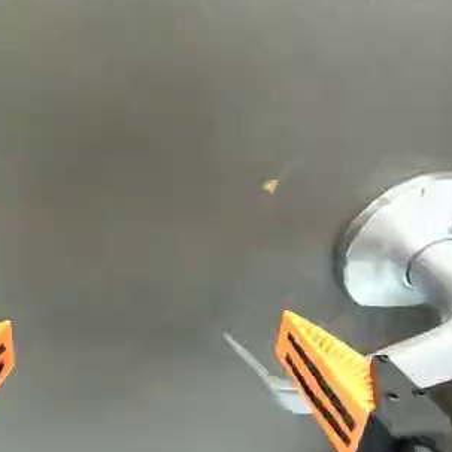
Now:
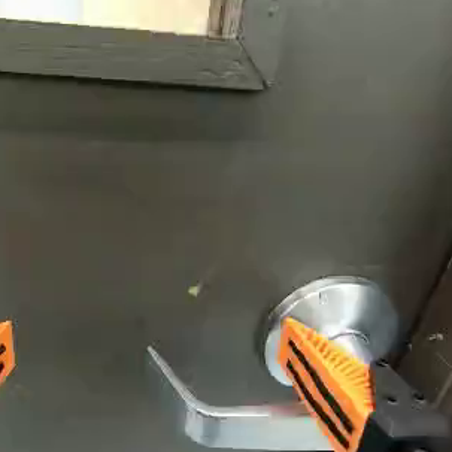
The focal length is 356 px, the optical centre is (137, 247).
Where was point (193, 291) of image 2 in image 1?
[267, 187]
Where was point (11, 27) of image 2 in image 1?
out of view
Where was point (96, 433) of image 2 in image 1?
[142, 359]
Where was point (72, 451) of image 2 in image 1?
[115, 379]
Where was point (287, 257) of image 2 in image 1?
[382, 146]
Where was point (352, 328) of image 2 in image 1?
[451, 233]
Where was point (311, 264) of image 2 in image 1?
[408, 161]
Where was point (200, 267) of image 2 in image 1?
[277, 158]
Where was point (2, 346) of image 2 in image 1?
on the gripper
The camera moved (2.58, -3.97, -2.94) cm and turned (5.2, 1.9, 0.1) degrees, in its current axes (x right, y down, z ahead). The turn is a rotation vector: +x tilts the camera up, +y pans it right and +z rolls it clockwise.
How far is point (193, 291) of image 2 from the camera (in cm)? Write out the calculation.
Match in image 1: (267, 187)
Lens distortion: small
Without the rotation = (267, 187) rotated by (-5.2, -1.9, -0.1) degrees = (252, 220)
Shift in y = 220 - 291 = -71 px
Pixels from centre = 220 - 247 = -27 px
Depth = (focal length × move down - pixels from centre × move ahead) / shift = (356 × (-3.97) - (-27) × (-2.94)) / (-71) = (-1413.32 - 79.38) / (-71) = -1492.7 / (-71) = 21.0 cm
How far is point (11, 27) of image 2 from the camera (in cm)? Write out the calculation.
Match in image 1: out of view, so can't triangulate
Depth by eye ≈ 14.6 cm
